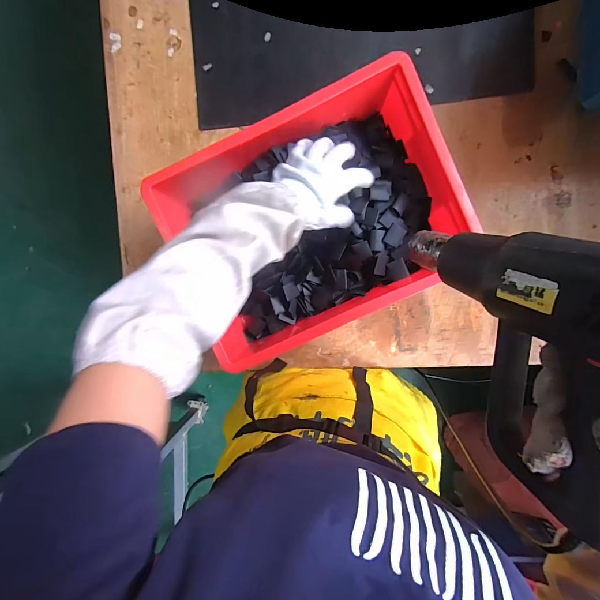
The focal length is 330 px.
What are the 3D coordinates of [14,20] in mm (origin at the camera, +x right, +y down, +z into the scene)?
(-1119, -1096, 1294)

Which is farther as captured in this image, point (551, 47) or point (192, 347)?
point (551, 47)

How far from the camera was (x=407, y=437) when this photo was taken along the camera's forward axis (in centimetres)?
44.4

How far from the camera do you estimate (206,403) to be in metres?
1.360

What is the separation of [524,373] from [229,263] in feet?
0.896

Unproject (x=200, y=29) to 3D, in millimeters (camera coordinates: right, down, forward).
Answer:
(-174, -473, 577)

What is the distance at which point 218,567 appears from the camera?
0.170 m

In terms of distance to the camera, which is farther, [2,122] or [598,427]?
[2,122]

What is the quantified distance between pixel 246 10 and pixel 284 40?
78 millimetres

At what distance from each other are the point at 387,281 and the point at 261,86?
0.411 m

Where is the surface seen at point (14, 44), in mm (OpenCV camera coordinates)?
(-1151, -1030, 1329)

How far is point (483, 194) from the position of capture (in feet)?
1.922

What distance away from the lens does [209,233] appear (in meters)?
0.322

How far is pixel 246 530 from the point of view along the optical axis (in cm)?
19.1

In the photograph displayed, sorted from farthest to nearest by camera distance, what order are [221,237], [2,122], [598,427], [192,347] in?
[2,122], [221,237], [192,347], [598,427]

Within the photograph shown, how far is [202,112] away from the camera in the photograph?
1.952 feet

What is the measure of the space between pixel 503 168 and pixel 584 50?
0.212 m

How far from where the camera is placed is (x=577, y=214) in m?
0.568

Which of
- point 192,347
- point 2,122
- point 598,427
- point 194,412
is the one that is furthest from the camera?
point 2,122

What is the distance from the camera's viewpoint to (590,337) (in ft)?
0.645

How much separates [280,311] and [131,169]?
1.259 ft

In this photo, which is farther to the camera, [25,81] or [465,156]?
[25,81]

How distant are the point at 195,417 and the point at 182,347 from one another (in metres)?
1.123
